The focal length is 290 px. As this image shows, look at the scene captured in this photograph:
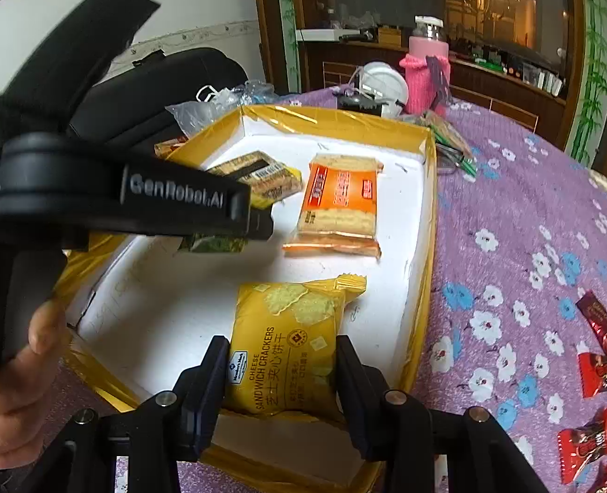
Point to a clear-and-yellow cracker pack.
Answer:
(263, 177)

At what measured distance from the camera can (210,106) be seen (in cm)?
97.3

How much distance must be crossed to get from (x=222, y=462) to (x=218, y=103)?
46.12 inches

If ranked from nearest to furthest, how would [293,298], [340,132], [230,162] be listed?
[293,298] < [230,162] < [340,132]

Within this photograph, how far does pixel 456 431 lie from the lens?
0.06m

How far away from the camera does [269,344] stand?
4.14 inches

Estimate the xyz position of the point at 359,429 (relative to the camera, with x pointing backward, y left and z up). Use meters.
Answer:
(-0.069, -0.017, -0.052)

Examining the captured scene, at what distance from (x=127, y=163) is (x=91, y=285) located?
184mm

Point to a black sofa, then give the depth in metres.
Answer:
(170, 89), 0.984 metres

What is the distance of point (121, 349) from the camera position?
0.500ft

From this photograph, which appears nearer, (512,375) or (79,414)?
(79,414)

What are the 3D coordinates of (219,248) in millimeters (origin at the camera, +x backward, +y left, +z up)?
(-206, 62, -1)

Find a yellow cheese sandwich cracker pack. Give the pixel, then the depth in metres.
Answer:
(286,345), 0.104 metres

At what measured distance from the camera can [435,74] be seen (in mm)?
336

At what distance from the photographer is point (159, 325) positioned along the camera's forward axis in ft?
0.54

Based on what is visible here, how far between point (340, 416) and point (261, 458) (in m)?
0.05

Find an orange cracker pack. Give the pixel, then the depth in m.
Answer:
[342, 201], 0.213 m

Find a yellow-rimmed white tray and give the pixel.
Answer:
(423, 252)

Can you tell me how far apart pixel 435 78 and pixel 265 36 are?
53.05 inches

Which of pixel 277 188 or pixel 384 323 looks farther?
pixel 277 188

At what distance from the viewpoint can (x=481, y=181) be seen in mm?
286

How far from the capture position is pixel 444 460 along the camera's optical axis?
0.10 metres
